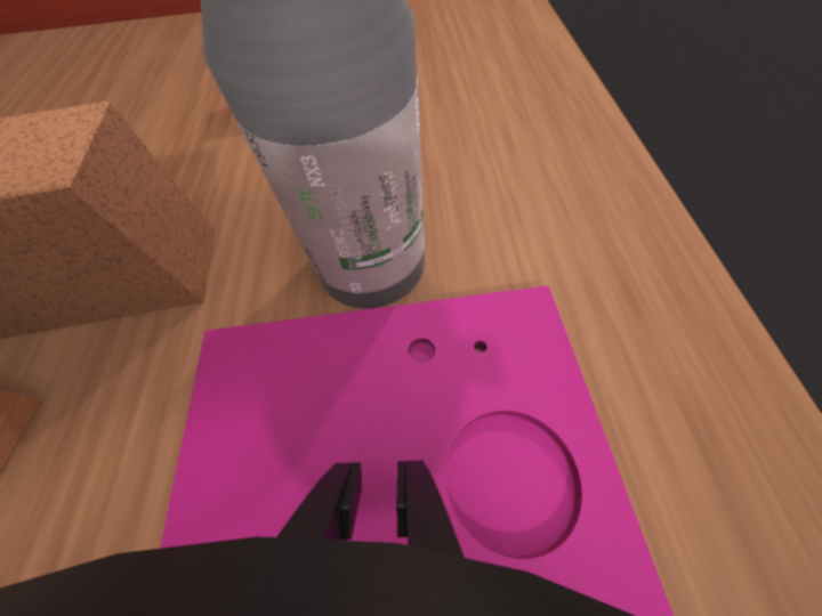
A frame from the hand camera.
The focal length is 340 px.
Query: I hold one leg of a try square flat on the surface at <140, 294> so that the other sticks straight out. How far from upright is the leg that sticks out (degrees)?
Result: ~90 degrees
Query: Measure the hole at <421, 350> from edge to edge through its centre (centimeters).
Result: ~1.2 centimeters
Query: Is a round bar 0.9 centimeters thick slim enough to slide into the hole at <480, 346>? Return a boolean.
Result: false
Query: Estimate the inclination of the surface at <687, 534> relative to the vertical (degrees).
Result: ~90 degrees
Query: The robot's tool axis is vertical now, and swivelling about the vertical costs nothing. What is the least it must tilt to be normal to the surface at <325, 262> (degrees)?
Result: ~90 degrees
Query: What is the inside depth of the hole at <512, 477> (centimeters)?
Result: ~0.7 centimeters
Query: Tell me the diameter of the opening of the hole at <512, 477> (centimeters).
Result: ~4.7 centimeters
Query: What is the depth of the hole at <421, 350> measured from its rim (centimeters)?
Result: ~0.5 centimeters
